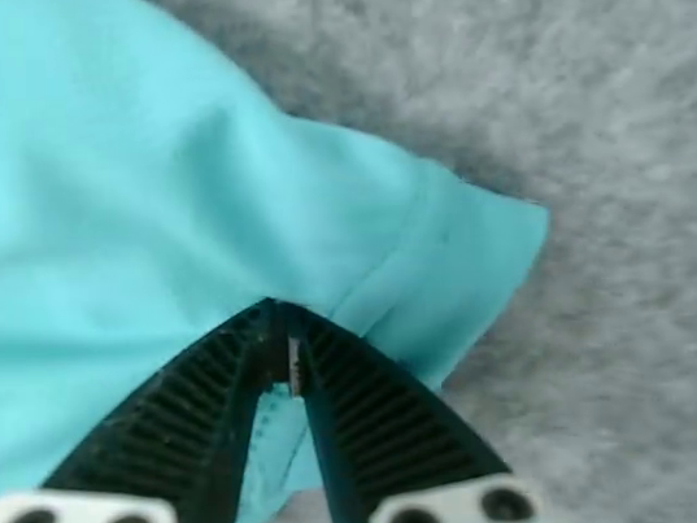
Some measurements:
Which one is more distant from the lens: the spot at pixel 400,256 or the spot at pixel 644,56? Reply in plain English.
From the camera's viewpoint, the farther of the spot at pixel 400,256 and the spot at pixel 644,56 is the spot at pixel 400,256.

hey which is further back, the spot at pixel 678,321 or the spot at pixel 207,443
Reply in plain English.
Between the spot at pixel 678,321 and the spot at pixel 207,443, the object deeper in the scene is the spot at pixel 678,321.

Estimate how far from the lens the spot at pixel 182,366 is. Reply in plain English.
The camera depth at the spot at pixel 182,366 is 104mm.

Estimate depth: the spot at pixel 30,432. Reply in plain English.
The spot at pixel 30,432 sits 137mm from the camera.

